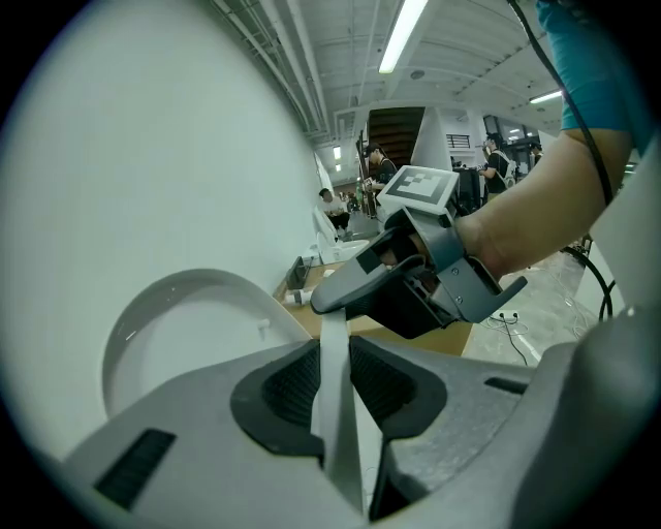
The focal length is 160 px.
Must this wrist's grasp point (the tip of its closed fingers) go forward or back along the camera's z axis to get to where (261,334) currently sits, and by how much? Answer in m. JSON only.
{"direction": "forward", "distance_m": 0.172}

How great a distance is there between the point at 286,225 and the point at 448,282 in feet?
3.860

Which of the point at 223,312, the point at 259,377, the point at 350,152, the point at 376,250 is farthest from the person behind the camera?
the point at 350,152

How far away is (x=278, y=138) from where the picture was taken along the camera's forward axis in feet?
3.945

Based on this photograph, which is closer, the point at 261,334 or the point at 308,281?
the point at 261,334

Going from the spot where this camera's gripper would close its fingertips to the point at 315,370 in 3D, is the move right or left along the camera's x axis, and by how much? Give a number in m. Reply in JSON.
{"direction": "left", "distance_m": 0.020}

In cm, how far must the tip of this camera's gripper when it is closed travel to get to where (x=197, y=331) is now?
20.8

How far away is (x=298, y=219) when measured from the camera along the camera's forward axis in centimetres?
149.6

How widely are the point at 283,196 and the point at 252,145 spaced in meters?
0.468

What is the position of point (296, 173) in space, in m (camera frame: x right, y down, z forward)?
(-0.429, -1.081, 1.690)

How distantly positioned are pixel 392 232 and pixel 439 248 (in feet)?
0.123

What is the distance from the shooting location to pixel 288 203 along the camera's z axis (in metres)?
1.271

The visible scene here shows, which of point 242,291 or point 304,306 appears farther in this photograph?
point 304,306

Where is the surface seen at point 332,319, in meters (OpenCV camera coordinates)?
(-0.001, 0.047, 0.126)

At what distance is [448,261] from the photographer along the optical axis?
0.097 meters

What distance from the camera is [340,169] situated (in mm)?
4312

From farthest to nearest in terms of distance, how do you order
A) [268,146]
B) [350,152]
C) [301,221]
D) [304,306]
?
[350,152]
[301,221]
[268,146]
[304,306]

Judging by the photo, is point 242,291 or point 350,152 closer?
point 242,291

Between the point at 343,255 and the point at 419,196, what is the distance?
1993mm

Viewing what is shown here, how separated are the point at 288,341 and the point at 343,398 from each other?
29.3cm

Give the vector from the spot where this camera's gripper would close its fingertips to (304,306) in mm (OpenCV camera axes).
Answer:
(-126, 123, 514)

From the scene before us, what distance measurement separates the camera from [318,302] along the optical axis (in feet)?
0.435

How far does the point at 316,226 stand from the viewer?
82.62 inches

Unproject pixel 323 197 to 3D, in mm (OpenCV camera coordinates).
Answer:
(-190, -1362, 3091)

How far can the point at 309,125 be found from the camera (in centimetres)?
237.7

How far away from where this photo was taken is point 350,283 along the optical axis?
4.79 inches

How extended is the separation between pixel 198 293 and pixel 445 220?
11.85 inches
